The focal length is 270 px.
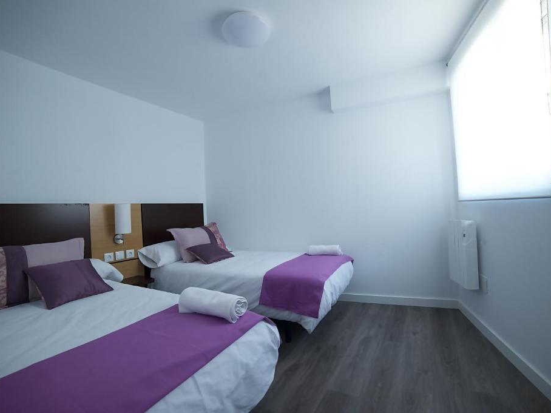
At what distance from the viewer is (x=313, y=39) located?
90.7 inches

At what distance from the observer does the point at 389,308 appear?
296cm

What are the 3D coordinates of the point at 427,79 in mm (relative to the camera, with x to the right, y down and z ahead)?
(1630, -1354, 2774)

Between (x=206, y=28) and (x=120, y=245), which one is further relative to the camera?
(x=120, y=245)

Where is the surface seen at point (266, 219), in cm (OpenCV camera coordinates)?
(-12, 19, 384)

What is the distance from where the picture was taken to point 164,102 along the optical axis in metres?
3.55

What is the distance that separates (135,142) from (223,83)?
4.27 feet

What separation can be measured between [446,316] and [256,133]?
323cm

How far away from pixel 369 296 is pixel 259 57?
289 cm

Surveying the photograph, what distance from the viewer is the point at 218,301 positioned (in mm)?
1483

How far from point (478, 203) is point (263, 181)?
255 centimetres

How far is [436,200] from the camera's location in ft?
9.47

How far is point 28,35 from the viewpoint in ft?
7.06

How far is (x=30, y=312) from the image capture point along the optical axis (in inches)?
69.2

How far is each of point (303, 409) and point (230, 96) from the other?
3.31 metres

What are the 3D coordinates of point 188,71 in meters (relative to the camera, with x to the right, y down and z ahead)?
(-0.89, -1.39, 2.80)

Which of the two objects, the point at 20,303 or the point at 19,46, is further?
the point at 19,46

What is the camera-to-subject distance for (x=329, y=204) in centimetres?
342

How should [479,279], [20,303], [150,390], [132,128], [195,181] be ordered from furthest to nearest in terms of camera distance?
[195,181] > [132,128] > [479,279] > [20,303] > [150,390]

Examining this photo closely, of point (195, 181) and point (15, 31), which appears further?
point (195, 181)

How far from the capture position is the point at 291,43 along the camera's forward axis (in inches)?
92.9

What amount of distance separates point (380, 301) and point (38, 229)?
11.5 ft

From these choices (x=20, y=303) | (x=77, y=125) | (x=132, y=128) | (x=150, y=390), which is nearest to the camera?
(x=150, y=390)
